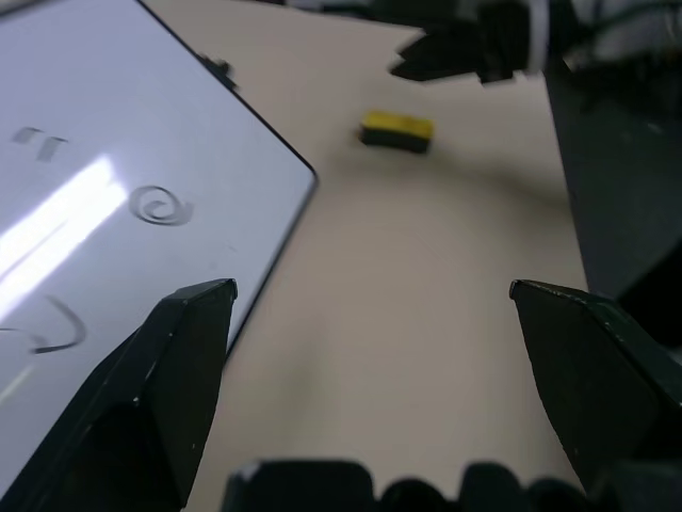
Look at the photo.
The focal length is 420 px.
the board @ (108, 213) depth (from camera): 206 mm.
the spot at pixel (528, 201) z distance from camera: 366 mm.
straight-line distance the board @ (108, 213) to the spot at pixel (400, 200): 219 mm.
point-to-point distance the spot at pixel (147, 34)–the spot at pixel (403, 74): 197 mm.
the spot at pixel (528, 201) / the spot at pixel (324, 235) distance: 188 mm.
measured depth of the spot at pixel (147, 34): 265 mm.
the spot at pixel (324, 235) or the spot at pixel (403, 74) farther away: The spot at pixel (403, 74).
